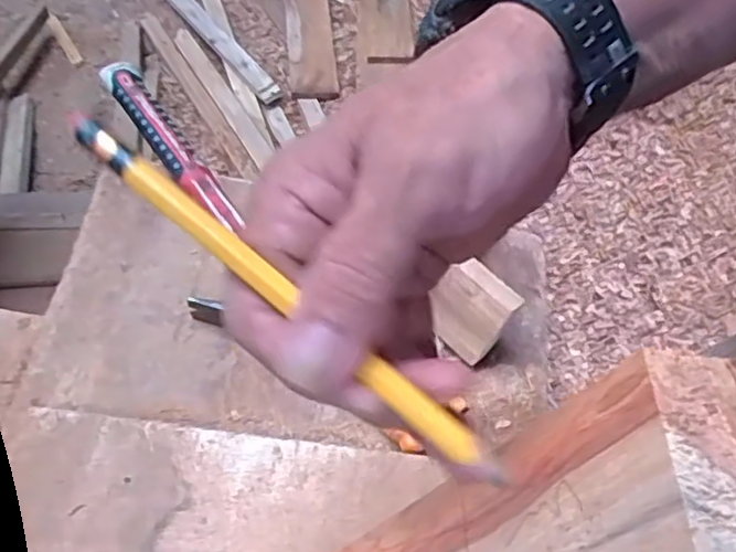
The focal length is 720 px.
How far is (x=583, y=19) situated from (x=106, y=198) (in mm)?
518

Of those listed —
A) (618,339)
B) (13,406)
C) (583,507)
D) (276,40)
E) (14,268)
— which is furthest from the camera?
(276,40)

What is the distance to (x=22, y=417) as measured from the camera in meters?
0.538

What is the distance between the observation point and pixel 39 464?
1.675 ft

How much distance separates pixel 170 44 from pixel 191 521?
4.727 feet

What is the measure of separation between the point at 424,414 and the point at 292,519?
1.093 ft

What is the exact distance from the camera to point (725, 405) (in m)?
0.177

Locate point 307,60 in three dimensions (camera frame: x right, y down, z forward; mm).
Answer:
(-139, -495, 1646)

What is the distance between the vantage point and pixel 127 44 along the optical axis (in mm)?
1719

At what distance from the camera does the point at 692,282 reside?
1299 mm

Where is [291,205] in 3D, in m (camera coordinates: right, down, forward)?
(-0.022, -0.020, 0.210)

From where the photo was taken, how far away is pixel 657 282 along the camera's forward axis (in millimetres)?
1307

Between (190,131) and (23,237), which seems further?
(190,131)

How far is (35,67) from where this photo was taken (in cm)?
163.4

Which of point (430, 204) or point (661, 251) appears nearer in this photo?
point (430, 204)

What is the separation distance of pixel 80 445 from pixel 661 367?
45.4 cm

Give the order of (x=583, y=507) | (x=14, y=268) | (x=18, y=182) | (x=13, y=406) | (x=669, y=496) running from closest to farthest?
(x=669, y=496) → (x=583, y=507) → (x=13, y=406) → (x=14, y=268) → (x=18, y=182)

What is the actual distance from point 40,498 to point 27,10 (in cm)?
160.3

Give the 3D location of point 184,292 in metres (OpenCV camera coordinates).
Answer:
(-0.156, 0.014, 0.610)

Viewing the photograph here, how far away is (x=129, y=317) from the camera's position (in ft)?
1.941

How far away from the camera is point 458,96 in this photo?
0.657 feet

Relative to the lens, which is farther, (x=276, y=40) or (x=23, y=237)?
(x=276, y=40)

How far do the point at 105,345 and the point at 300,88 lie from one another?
114.7cm
